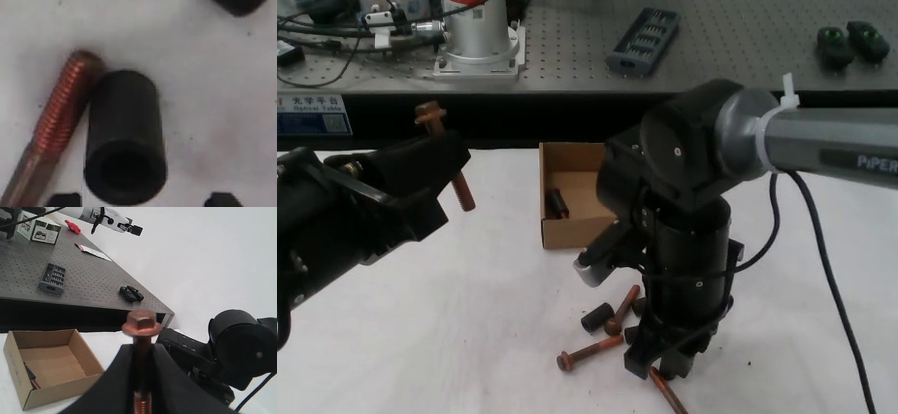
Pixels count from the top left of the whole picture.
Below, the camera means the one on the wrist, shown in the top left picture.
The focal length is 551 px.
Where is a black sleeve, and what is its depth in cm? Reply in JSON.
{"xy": [125, 136], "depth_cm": 11.5}
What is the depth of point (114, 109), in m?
0.125
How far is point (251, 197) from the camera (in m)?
0.164
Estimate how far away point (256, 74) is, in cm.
14.5
